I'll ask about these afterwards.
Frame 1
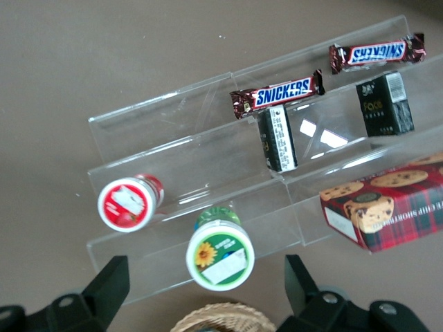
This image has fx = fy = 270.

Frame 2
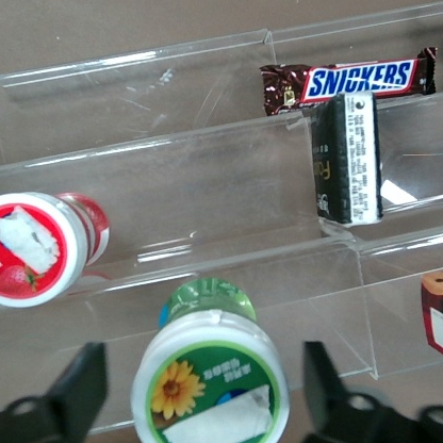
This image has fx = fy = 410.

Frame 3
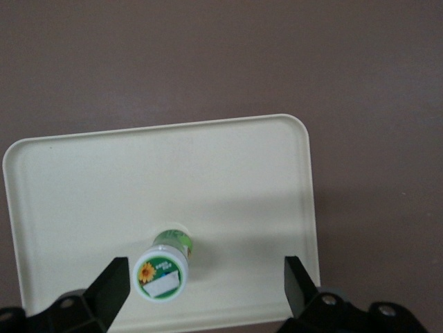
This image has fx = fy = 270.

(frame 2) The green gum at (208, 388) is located 1.9 cm from the end effector's fingertips.
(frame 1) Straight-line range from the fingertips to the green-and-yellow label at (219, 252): 6.0 cm.
